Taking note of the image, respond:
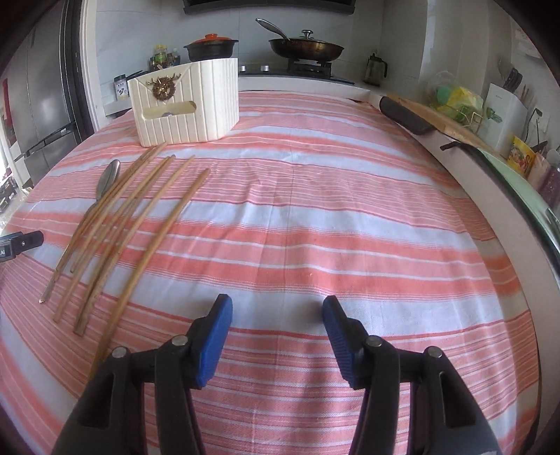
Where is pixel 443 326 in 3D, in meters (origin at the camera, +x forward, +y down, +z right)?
(0.110, 0.061, 0.120)

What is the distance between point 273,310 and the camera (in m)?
0.123

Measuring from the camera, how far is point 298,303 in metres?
0.126

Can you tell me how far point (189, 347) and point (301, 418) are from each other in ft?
0.219

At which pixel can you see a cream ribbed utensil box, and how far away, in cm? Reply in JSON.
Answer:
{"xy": [186, 102], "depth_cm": 23.2}

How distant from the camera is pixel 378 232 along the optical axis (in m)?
0.167

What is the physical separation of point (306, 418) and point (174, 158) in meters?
0.299

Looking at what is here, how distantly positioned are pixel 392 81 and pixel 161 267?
115.7 centimetres

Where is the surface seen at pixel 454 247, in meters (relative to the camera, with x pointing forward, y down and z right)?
(0.158, 0.006, 0.175)

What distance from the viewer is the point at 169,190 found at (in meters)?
0.200

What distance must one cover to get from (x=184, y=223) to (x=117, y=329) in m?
0.101

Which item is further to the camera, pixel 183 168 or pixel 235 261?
pixel 183 168

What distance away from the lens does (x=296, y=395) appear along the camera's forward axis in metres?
0.089

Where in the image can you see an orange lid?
(211, 38)

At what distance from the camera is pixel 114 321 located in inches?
4.17

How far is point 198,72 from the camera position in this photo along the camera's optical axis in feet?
0.655

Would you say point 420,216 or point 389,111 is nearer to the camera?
point 420,216

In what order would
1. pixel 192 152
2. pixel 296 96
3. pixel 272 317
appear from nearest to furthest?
pixel 272 317, pixel 192 152, pixel 296 96

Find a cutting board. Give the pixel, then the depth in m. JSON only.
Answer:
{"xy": [431, 117], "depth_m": 0.285}

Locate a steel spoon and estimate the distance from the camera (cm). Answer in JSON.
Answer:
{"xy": [107, 179], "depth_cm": 19.8}

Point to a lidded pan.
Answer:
[305,46]

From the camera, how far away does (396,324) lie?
0.377ft
